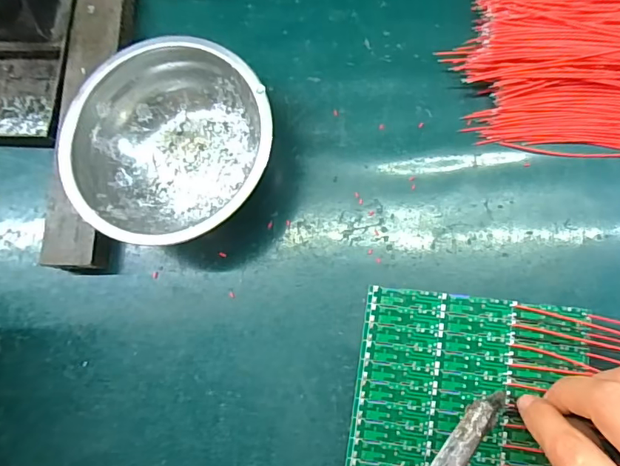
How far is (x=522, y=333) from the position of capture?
0.24 meters

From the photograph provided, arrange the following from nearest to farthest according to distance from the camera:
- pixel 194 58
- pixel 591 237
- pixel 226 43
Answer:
pixel 591 237, pixel 194 58, pixel 226 43

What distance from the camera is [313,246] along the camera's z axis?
0.995 feet

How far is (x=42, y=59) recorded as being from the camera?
0.38 metres

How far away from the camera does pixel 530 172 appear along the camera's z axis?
275 millimetres

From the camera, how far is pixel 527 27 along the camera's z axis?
0.27 metres

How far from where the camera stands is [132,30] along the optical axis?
36.5 centimetres

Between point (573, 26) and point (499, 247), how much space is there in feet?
0.46

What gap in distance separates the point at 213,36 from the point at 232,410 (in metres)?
0.25

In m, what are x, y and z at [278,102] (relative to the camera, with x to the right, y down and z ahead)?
(-0.018, -0.088, 0.332)

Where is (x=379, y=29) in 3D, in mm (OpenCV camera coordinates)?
(50, -138, 323)

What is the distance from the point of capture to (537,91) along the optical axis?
10.72 inches

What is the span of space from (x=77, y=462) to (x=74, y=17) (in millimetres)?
295

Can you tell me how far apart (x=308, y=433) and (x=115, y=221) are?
6.68 inches

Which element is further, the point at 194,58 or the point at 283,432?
the point at 194,58

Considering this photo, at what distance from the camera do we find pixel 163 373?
310 mm

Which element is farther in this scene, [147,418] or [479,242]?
[147,418]

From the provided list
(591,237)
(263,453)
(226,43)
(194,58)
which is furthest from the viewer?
(226,43)

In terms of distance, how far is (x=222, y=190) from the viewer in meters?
0.33

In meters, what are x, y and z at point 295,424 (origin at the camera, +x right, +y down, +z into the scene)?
(-0.007, 0.115, 0.279)

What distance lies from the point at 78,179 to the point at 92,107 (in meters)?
0.05

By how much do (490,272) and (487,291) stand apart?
12mm

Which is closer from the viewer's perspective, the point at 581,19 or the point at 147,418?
the point at 581,19
